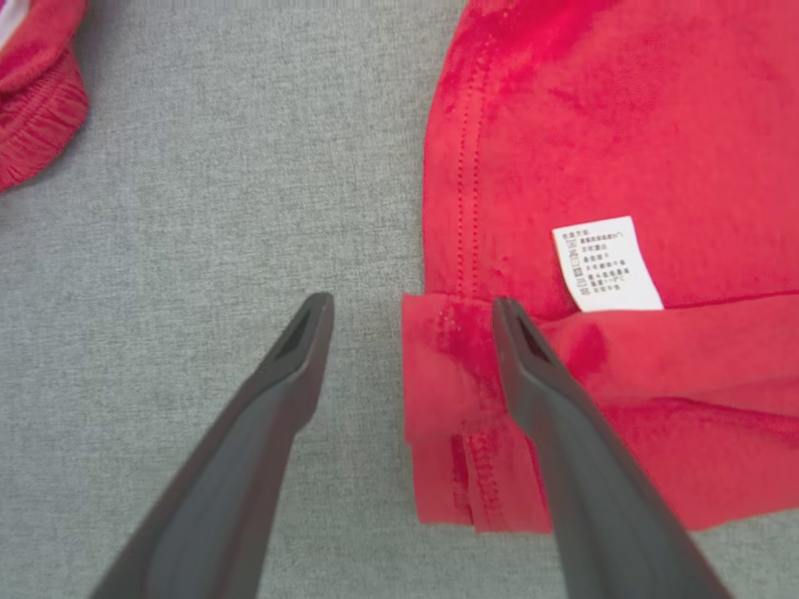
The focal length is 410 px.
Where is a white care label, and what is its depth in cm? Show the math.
Position in the image: (602, 263)
Opposite edges: (565, 279), (643, 260)
Size in pixels = √((643 − 565)² + (279 − 260)²) = 80 px
True size ≈ 2.5 cm
Distance = focal length × true size ÷ size in pixels = 410 × 2.5 ÷ 80 = 12.8 cm
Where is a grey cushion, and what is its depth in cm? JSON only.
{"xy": [65, 346], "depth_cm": 14.7}
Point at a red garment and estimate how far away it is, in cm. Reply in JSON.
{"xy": [668, 113], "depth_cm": 12.9}
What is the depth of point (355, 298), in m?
0.137
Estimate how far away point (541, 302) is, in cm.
12.8
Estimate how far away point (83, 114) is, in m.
0.149
